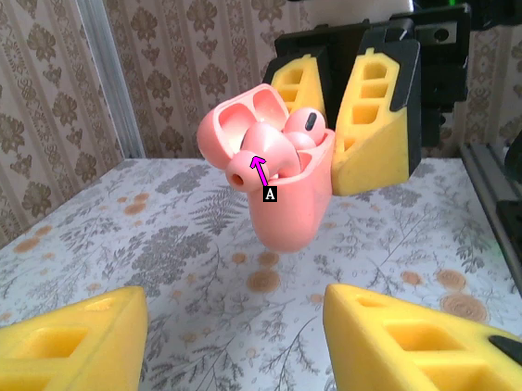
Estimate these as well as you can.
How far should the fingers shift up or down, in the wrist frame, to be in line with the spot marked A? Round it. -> Up 0.03 meters
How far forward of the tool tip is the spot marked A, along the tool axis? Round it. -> 0.02 meters
